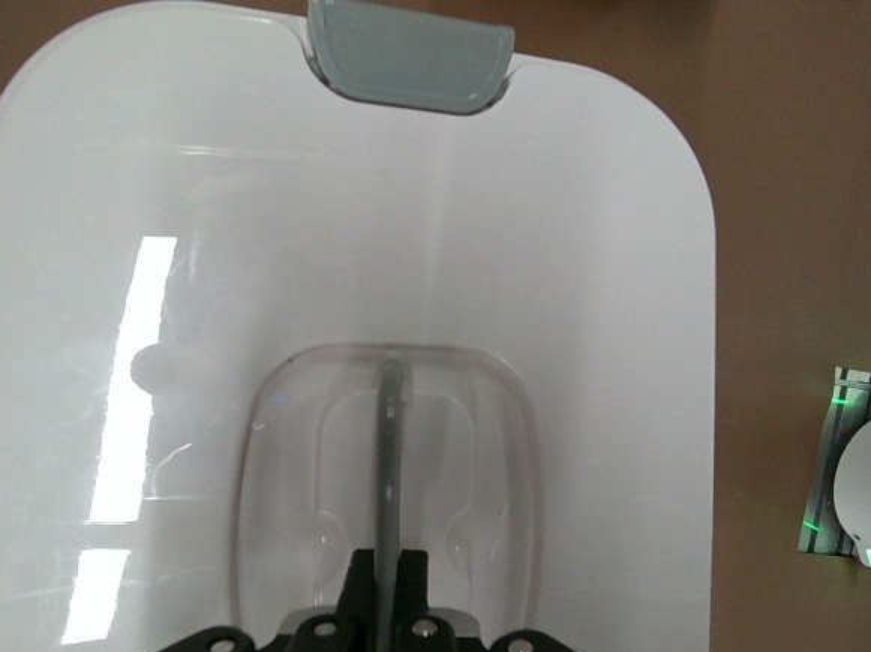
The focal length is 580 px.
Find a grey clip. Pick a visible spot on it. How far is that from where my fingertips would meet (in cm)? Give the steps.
Where the fingertips would meet: at (388, 585), depth ~ 16.4 cm
Grey clip: at (384, 56), depth ~ 18.1 cm
Ahead = object depth - fingertip depth = 18.1 - 16.4 = 1.7 cm
Right of the fingertips ~ -0.2 cm
Down from the fingertips ~ -16.0 cm
Total distance = sqrt(ahead**2 + right**2 + down**2) = sqrt(1.7**2 + (-0.2)**2 + (-16.0)**2) = 16.1 cm
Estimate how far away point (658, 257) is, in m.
0.194
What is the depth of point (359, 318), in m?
0.194
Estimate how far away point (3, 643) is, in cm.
15.4
